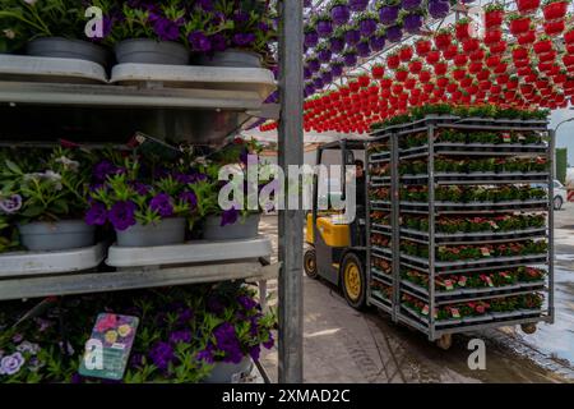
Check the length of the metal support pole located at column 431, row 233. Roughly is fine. 1.8 m
